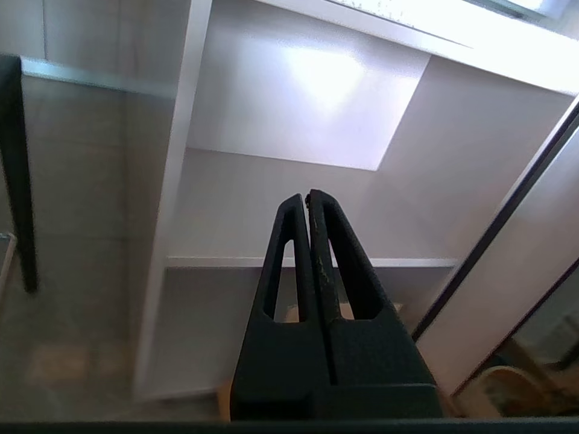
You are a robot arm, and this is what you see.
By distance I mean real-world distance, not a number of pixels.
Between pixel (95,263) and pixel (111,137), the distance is seventy-eight centimetres.
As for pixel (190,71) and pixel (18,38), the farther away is pixel (18,38).
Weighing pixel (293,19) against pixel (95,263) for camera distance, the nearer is pixel (293,19).
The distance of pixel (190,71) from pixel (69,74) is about one hundred ninety-three centimetres.
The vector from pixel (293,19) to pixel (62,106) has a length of one hundred forty-eight centimetres.
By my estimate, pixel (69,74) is one hundred ninety centimetres from the camera.
